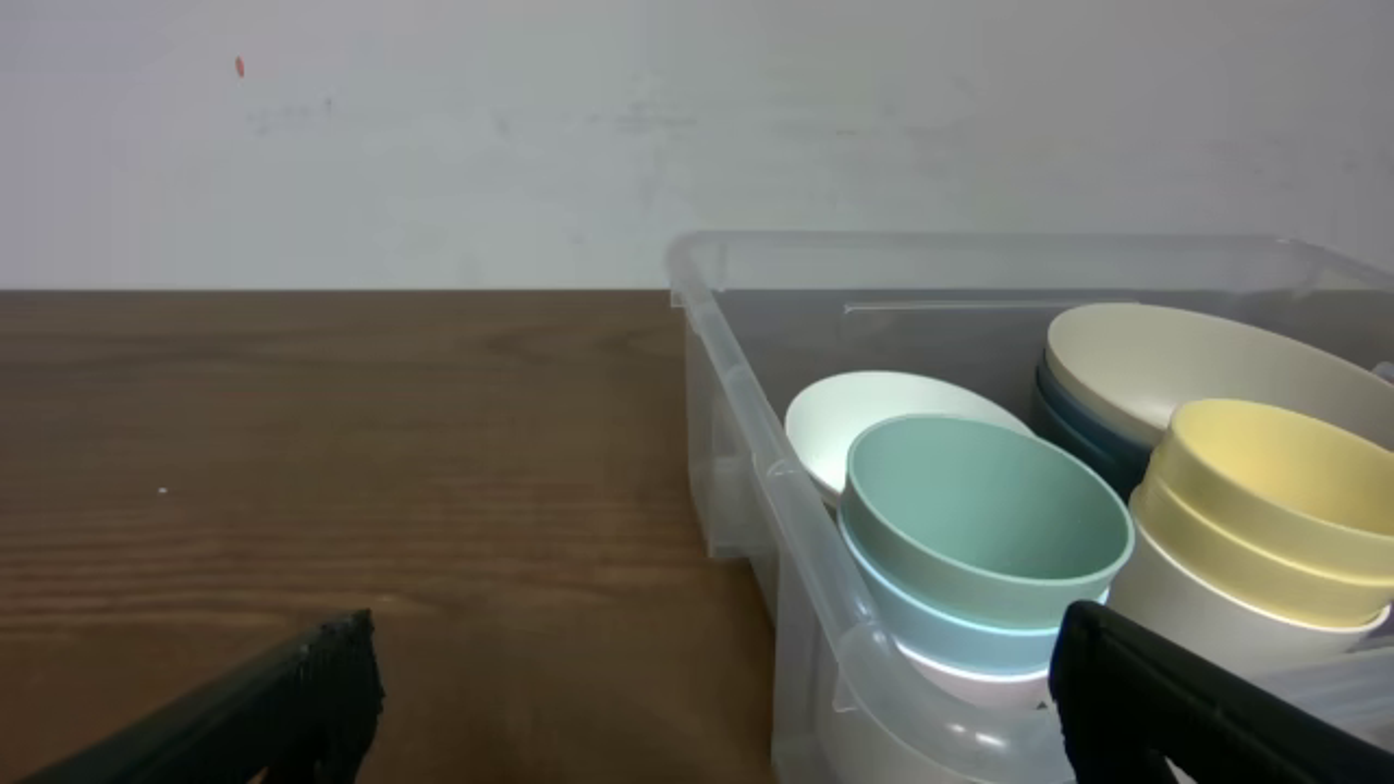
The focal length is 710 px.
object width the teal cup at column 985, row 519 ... 7.1 cm
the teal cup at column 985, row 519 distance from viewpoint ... 22.9 cm
